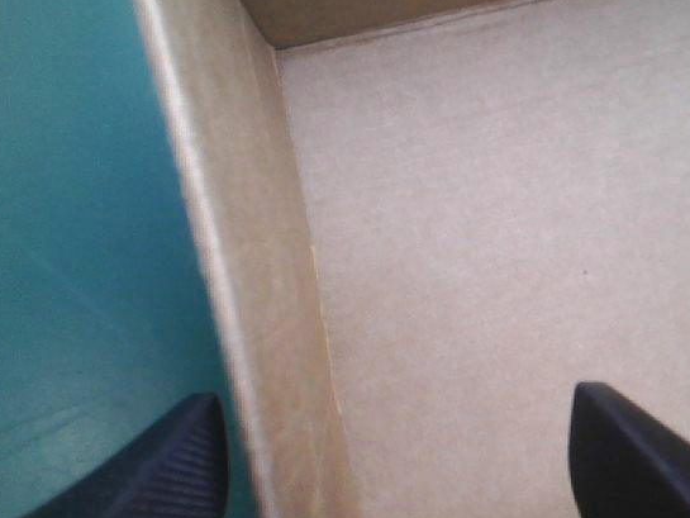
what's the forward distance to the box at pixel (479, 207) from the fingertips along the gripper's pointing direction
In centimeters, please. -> 9.3
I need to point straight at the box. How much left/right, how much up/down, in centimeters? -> 2.7 right, then 1.9 up
